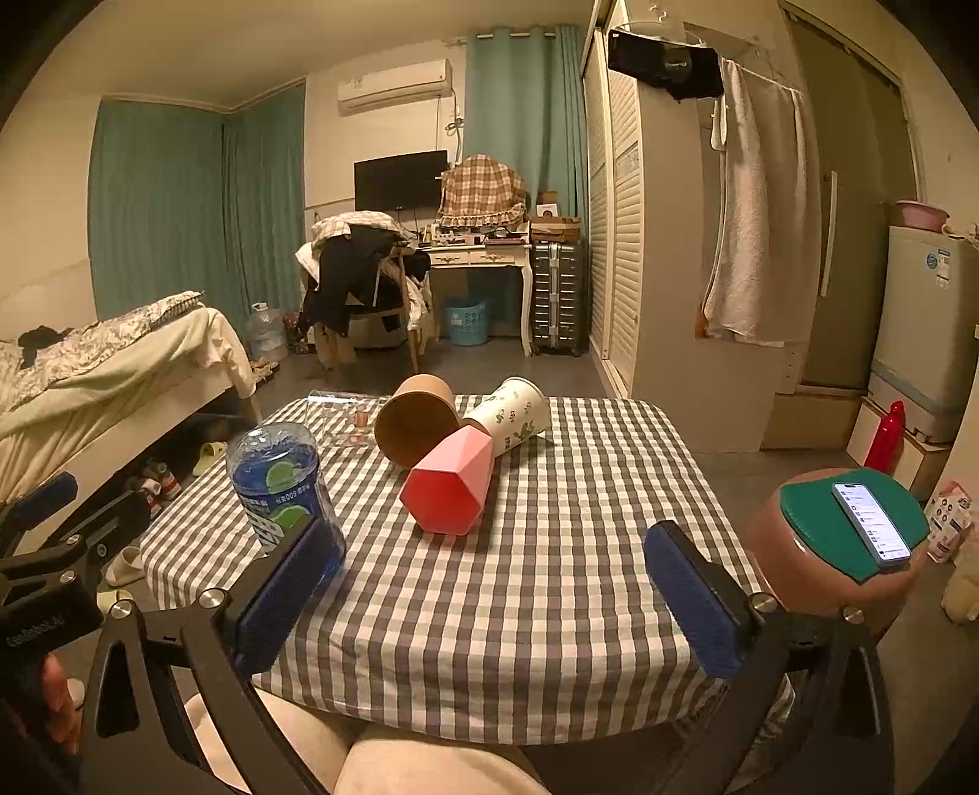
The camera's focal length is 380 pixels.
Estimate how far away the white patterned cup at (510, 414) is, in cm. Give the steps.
Real size ~ 6.1 cm
Endpoints: (493, 392), (529, 438)
Size in pixels = sqrt((529 - 493)**2 + (438 - 392)**2) = 58 px
Distance = focal length * real size / size in pixels = 380 * 6.1 / 58 = 40.0 cm
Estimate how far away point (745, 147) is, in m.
0.75
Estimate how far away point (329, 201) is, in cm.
251.9
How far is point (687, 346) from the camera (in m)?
1.11
